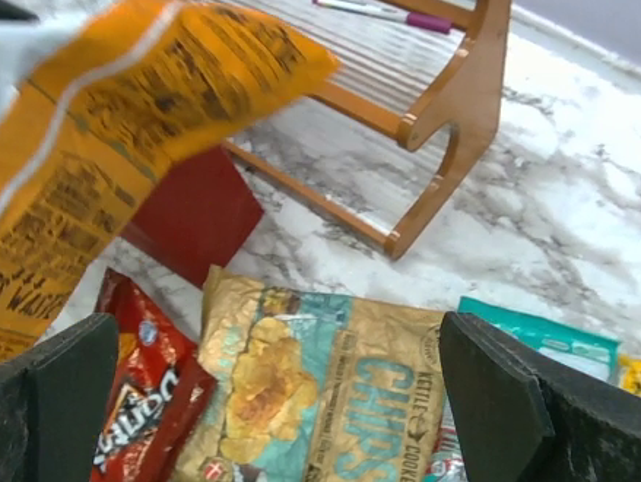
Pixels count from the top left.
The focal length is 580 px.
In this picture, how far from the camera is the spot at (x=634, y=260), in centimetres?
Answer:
~53.9 centimetres
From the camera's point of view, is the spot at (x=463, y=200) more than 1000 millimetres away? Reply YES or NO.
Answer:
NO
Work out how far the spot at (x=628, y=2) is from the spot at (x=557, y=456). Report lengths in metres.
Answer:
~0.654 metres
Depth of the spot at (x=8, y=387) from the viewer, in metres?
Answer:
~0.091 metres
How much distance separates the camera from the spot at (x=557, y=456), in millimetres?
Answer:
~85 millimetres
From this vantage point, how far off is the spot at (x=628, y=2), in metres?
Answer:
~0.603 metres
